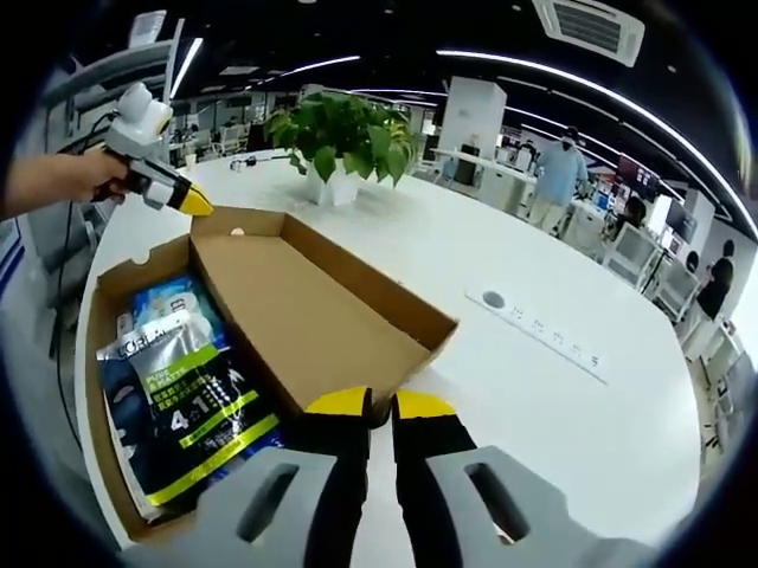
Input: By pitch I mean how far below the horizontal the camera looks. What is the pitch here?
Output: 37°
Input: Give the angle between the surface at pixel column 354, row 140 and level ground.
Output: 78°
